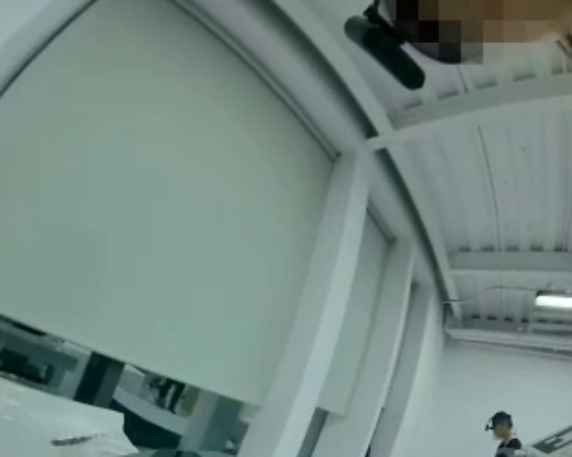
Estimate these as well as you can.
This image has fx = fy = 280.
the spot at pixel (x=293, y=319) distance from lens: 1.45 meters
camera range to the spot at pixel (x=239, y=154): 1.31 meters
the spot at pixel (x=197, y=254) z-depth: 1.03 meters
